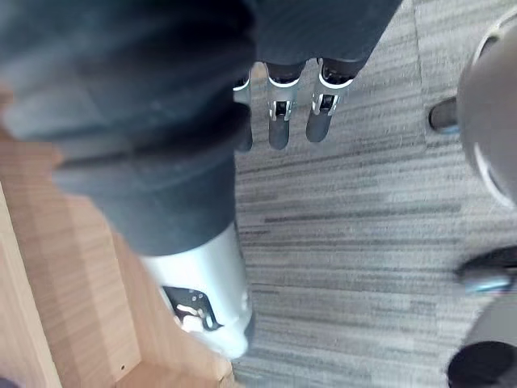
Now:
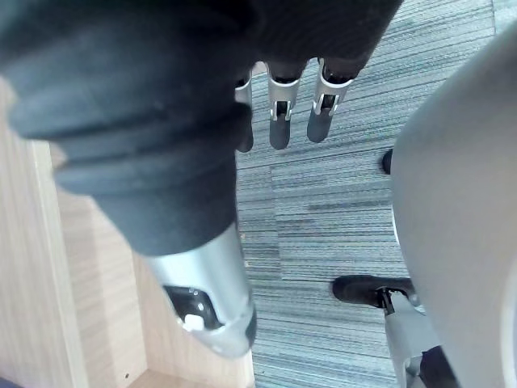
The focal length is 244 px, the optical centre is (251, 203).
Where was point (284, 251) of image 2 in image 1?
[248, 258]
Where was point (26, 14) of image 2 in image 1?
on the gripper
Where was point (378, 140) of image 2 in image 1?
[320, 158]
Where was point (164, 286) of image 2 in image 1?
on the gripper
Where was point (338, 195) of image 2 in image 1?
[290, 208]
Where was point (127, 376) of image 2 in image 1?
[122, 368]
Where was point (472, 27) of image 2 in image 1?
[400, 47]
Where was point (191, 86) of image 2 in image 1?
on the gripper
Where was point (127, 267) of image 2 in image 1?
[116, 274]
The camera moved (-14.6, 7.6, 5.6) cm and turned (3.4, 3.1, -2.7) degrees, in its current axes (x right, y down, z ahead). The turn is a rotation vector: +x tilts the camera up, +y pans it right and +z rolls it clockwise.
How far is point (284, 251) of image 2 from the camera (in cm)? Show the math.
Match in image 1: (248, 258)
Lens distortion: small
With the camera's turn undone = (248, 258) rotated by (-3.4, -3.1, 2.7) degrees = (232, 273)
Parallax in x = 232 - 284 = -52 px
Pixels from centre = 232 - 251 = -19 px
Depth = (focal length · move right - pixels from centre · move ahead) / parallax = (244 · (-14.6) - (-19) · 5.6) / (-52) = (-3562.4 - (-106.4)) / (-52) = -3456 / (-52) = 66.5 cm
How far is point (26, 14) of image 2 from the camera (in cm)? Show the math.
Match in image 1: it moves with the camera, so can't triangulate
Depth ≈ 3.6 cm
